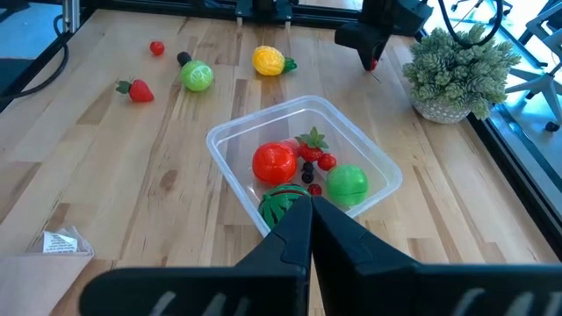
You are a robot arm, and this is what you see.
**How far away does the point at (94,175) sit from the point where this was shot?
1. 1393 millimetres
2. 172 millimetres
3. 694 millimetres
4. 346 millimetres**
4. 346 millimetres

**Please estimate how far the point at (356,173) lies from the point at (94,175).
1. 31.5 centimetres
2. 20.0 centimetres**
1. 31.5 centimetres

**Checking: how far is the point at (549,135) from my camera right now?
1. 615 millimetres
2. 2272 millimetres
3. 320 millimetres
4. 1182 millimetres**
2. 2272 millimetres

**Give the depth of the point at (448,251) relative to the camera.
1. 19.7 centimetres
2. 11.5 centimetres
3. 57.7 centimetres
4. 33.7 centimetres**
4. 33.7 centimetres

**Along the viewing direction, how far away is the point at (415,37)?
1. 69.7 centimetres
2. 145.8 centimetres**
1. 69.7 centimetres

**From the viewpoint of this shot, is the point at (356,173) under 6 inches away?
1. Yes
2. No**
2. No

